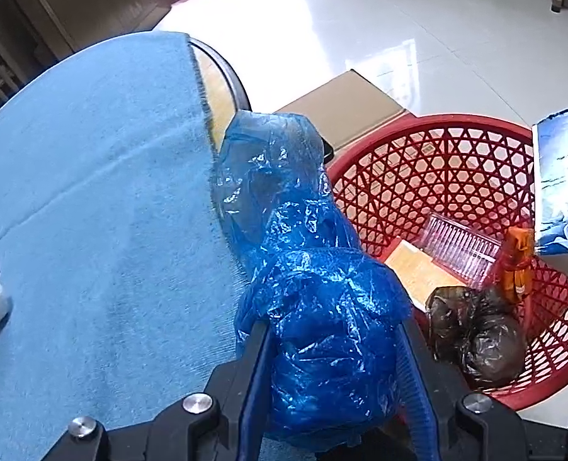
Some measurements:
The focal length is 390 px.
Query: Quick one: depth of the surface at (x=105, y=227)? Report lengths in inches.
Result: Approximately 11.1 in.
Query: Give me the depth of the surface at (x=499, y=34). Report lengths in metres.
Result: It's about 1.163 m away.
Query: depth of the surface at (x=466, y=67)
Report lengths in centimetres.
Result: Roughly 111.6 cm.
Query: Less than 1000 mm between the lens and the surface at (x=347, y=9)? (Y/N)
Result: N
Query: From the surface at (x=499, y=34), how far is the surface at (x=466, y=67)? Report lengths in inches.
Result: approx 11.0 in
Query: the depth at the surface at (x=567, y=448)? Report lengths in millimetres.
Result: Somewhere near 55 mm.
